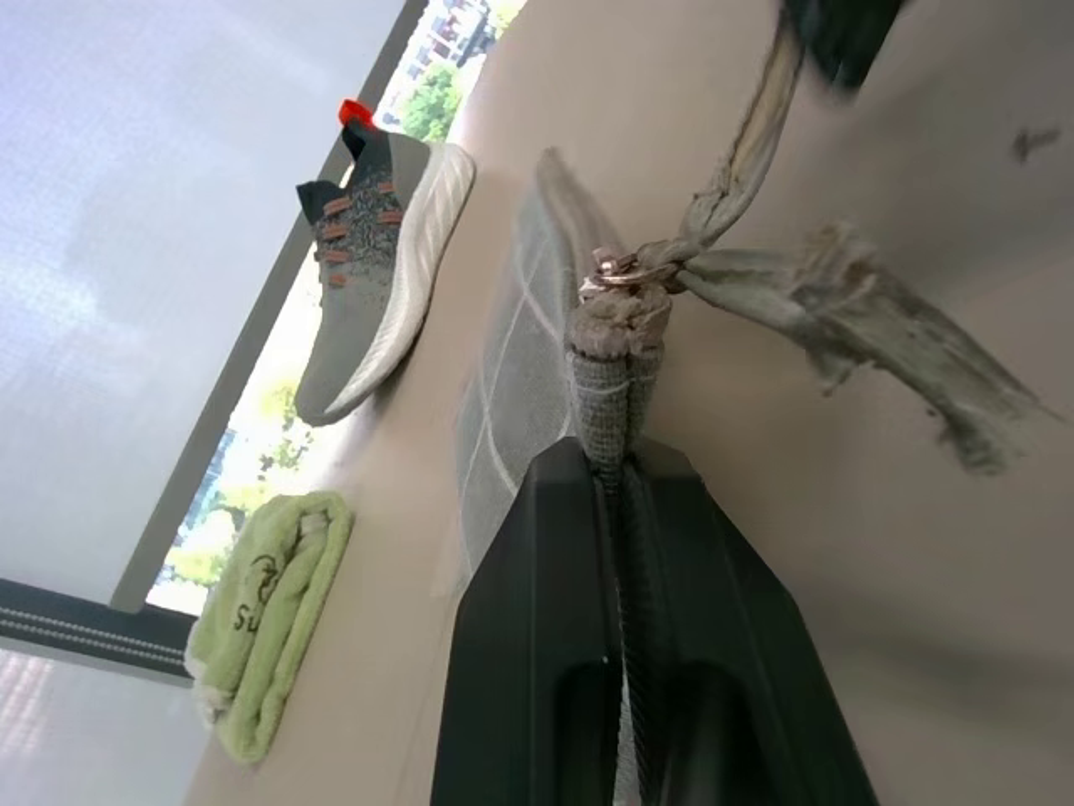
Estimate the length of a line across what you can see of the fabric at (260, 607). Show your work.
True size ≈ 14.0 cm
Opposite edges: (214, 731), (303, 496)
Size in pixels = √((303 - 214)² + (731 - 496)²) = 251 px
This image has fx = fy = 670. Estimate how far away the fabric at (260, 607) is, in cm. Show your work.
Depth = focal length · true size / size in pixels = 670 · 14.0 / 251 = 37.4 cm
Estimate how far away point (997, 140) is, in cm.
12.7
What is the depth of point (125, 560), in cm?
64.1
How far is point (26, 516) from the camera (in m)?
0.605
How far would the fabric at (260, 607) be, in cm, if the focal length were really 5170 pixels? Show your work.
Depth = focal length · true size / size in pixels = 5170 · 14.0 / 251 = 288.4 cm
